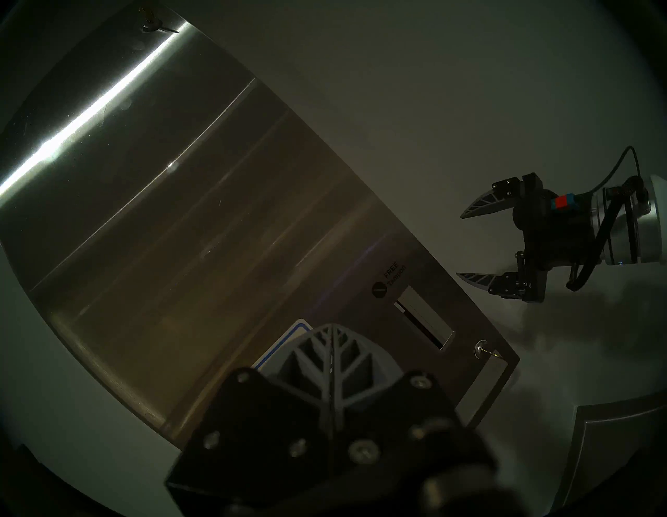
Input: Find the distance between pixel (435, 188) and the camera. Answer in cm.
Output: 53.2 cm.
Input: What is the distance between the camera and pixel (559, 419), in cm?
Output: 60.7 cm.
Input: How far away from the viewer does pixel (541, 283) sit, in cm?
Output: 24.4 cm.
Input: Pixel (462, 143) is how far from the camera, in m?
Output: 0.454 m.
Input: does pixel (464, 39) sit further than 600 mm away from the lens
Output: No.
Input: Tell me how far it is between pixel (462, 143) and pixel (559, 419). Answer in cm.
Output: 85.7 cm.
